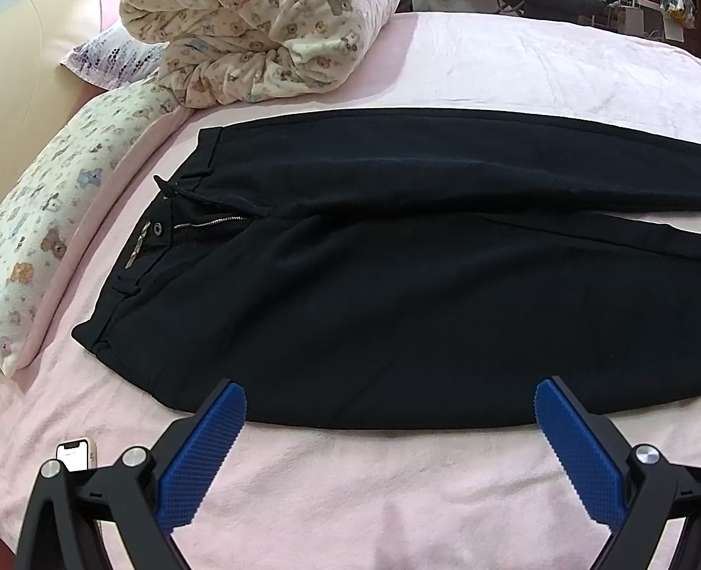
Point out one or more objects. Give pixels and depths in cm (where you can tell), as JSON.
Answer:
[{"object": "phone", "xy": [75, 456]}, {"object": "rolled bear-print quilt", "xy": [266, 18], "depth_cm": 46.0}, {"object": "bear-print pillow", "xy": [20, 231]}, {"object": "pink bed", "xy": [506, 65], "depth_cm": 53.4}]

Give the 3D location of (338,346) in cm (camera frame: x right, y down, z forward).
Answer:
(-0.9, 4.6, 26.1)

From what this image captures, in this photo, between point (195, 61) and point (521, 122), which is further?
point (195, 61)

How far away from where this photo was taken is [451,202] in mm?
309

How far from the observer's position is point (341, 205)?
1.074 ft

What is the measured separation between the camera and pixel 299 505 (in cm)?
20.1

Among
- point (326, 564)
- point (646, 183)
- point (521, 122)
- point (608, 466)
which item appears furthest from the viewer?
point (521, 122)

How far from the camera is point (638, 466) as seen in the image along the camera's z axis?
0.052 meters

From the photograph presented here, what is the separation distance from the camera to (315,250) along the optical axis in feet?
1.034

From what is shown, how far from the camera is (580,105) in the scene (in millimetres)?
422

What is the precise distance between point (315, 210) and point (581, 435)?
11.74 inches

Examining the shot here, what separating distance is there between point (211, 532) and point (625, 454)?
0.842 ft

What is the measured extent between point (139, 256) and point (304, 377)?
285mm

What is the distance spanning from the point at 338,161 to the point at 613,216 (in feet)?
0.952

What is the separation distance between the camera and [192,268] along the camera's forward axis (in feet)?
1.101

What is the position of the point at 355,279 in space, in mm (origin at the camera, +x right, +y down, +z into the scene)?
(4, -5, 293)

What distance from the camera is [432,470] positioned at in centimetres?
19.9

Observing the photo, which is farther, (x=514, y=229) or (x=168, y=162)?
(x=168, y=162)
